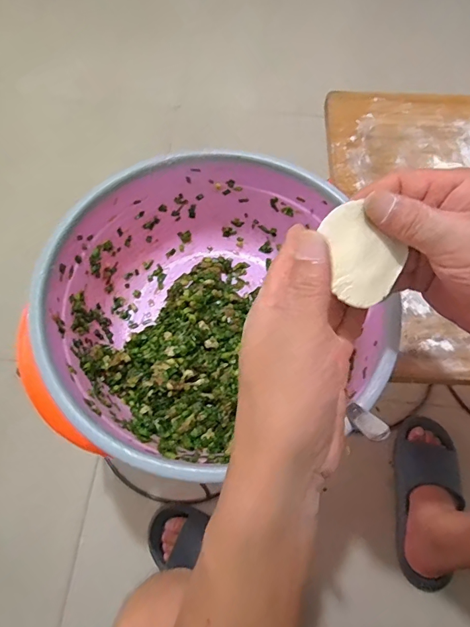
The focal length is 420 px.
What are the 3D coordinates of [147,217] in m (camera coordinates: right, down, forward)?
(-0.090, -0.098, 0.433)

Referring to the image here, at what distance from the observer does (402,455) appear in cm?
77.3

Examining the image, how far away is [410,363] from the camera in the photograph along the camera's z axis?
0.401 m

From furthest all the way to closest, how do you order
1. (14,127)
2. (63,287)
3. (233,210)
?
(14,127), (233,210), (63,287)

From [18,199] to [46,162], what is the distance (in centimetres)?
17.2

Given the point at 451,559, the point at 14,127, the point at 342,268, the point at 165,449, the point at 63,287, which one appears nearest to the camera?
the point at 342,268

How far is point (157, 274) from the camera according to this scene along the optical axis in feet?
1.527

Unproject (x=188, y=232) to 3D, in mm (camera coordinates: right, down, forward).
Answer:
(-52, -90, 473)

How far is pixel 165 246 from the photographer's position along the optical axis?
0.468 meters

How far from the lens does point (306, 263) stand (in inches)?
8.55

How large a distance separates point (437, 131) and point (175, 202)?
13.75 inches

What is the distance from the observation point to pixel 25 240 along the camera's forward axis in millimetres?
1227

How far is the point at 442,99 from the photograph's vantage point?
55.9 centimetres

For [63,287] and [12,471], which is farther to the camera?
[12,471]

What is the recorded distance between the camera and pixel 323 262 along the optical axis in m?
0.215

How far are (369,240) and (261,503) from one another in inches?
6.34

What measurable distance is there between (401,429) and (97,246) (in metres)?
0.657

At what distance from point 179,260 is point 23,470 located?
2.210 feet

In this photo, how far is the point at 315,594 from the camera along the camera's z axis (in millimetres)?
723

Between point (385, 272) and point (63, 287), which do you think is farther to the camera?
point (63, 287)

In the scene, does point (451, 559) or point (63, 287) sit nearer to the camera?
point (63, 287)

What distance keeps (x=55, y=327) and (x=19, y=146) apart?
1.196 meters

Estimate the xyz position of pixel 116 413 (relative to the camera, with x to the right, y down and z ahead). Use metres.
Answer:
(-0.100, 0.084, 0.359)
